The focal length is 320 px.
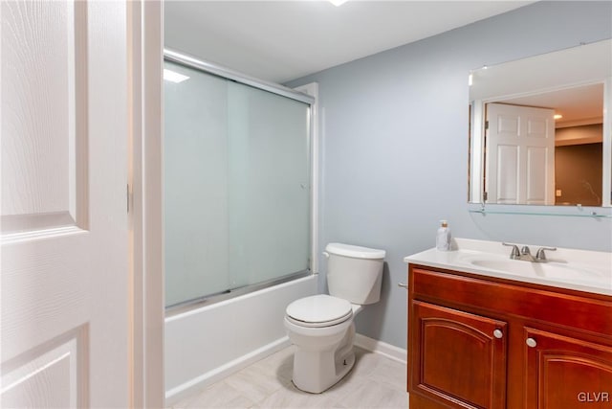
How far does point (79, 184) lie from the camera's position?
56 cm

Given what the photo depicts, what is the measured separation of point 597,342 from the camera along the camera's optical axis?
3.84ft

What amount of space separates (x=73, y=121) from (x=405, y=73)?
209 centimetres

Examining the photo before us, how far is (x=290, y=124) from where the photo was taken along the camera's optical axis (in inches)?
101

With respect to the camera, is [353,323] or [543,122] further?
[353,323]

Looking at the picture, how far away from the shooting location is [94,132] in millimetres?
586

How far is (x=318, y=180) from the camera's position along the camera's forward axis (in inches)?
107

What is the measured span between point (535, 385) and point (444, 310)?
0.43 metres

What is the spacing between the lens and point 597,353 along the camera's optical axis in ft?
3.82

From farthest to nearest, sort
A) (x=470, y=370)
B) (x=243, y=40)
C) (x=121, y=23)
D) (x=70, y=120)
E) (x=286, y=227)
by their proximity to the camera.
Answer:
1. (x=286, y=227)
2. (x=243, y=40)
3. (x=470, y=370)
4. (x=121, y=23)
5. (x=70, y=120)

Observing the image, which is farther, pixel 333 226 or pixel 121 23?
pixel 333 226

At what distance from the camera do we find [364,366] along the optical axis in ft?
7.04

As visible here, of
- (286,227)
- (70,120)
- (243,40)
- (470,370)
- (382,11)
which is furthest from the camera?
(286,227)

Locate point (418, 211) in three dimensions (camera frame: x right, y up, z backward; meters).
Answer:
(0.76, -0.05, -2.13)

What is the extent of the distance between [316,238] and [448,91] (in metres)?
1.49

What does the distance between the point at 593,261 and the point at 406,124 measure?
1.26m

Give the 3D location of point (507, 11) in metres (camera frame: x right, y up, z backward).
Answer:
(1.11, 1.07, -1.75)

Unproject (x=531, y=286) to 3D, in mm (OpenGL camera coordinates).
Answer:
(939, -343, -1317)

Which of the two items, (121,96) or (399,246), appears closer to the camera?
(121,96)

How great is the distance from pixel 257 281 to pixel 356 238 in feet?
2.67

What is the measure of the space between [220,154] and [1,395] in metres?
1.75

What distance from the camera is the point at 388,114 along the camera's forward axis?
2.26m

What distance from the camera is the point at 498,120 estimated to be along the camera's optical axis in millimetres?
1833
